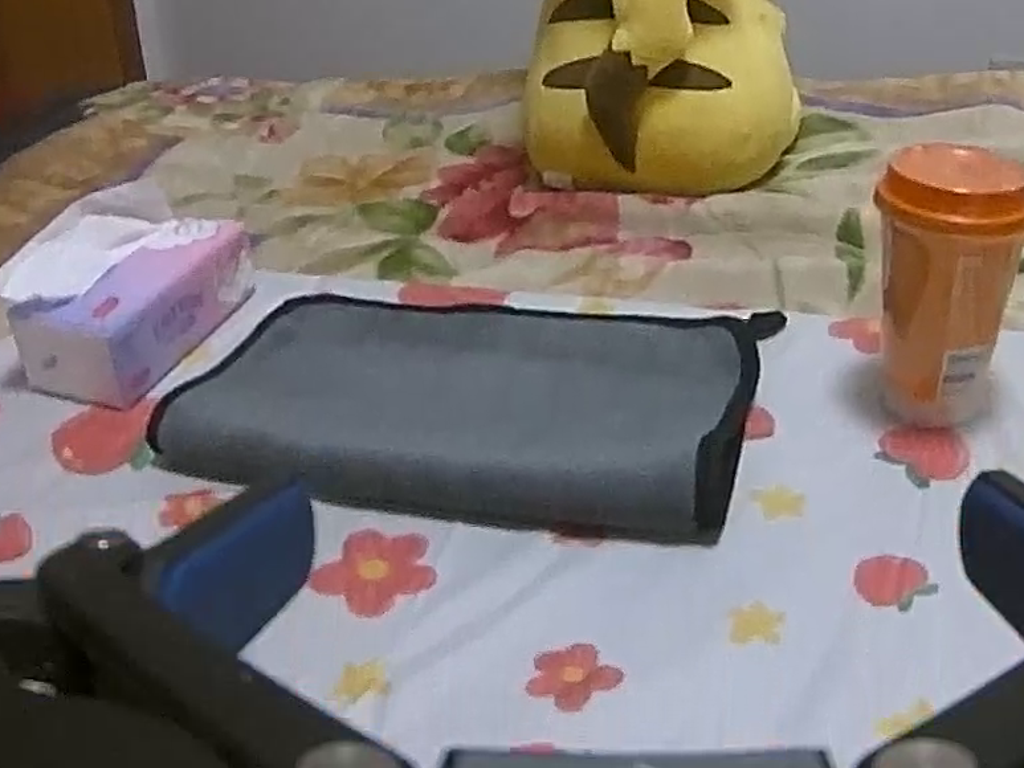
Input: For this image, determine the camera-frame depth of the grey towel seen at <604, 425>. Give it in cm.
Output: 48.4 cm.
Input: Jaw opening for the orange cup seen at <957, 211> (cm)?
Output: 6.7 cm.
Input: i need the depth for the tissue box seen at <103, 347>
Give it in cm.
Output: 49.9 cm.
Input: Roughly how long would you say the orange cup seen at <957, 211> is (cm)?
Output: 14.5 cm.
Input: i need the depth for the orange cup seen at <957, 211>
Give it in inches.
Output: 17.5 in.
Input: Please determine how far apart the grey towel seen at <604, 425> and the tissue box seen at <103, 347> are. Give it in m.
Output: 0.291 m.
